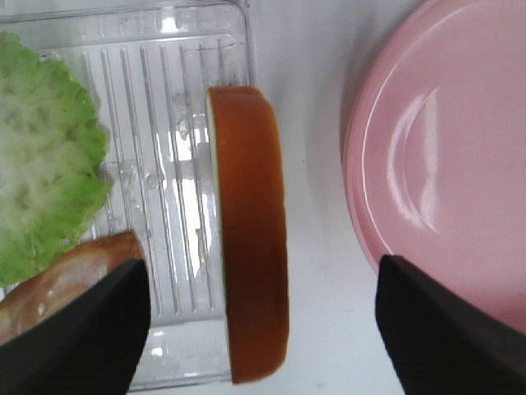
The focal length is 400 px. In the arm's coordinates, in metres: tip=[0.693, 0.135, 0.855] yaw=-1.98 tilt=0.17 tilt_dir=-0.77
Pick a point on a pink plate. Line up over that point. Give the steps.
Pink plate: at (436, 146)
Where the gripper would land: (261, 286)
Offset right in the picture ≈ 0.115 m
Offset up in the picture ≈ 0.028 m
Picture right, in the arm's axes = (cos(yaw), sin(yaw)) = (cos(-1.98), sin(-1.98)) = (-0.398, -0.917)
Picture up, in the arm's axes = (-sin(yaw), cos(yaw)) = (0.917, -0.398)
Move = offset right × picture right + offset up × picture up = 0.115 × (-0.398, -0.917) + 0.028 × (0.917, -0.398) = (-0.020, -0.117) m
Target = tip + move = (0.693, 0.135) + (-0.020, -0.117) = (0.673, 0.018) m
Distance to move = √((-0.020)² + (-0.117)²) = 0.119 m
Lined up already (within 0.02 m)? 0.119 ≥ 0.02, so no
